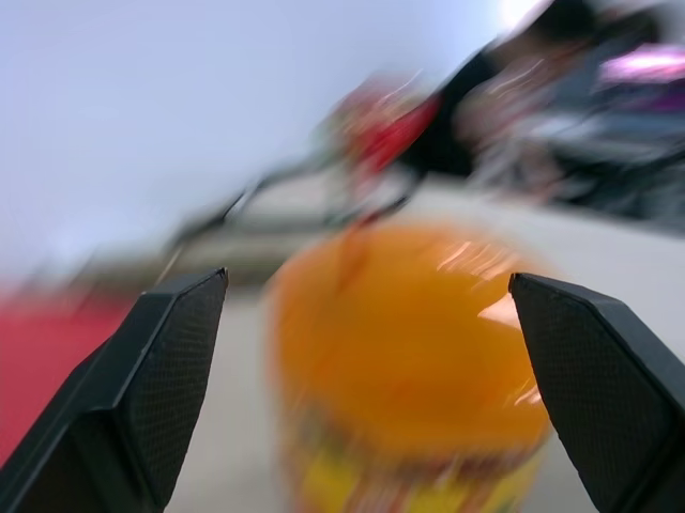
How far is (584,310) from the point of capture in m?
0.07

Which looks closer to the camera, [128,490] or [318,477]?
[128,490]

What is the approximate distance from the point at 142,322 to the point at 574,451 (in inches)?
3.09

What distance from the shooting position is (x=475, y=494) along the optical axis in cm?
13.7

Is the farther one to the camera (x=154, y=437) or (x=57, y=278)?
(x=57, y=278)

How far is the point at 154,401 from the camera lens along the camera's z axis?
0.209 feet

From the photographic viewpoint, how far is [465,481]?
5.23 inches

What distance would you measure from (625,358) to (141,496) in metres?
0.08

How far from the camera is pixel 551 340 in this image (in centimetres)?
8.5

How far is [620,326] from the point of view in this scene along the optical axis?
6.8 centimetres

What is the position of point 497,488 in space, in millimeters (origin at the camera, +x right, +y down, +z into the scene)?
(52, 76, 138)

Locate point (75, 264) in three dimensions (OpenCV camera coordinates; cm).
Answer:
(-33.6, 0.9, 53.7)

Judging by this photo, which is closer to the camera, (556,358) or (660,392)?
(660,392)

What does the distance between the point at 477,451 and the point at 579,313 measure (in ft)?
0.22

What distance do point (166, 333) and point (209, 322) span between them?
2.3 cm

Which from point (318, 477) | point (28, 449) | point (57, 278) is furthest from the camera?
point (57, 278)

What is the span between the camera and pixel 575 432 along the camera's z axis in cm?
7.5

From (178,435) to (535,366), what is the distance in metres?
0.07

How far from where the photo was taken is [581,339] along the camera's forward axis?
0.245ft

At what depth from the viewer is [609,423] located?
67mm

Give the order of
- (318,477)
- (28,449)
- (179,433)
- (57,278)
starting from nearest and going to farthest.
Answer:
1. (28,449)
2. (179,433)
3. (318,477)
4. (57,278)

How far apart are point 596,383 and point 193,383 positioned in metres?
0.07

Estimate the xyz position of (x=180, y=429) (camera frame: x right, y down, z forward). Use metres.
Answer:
(-0.028, 0.030, 0.073)
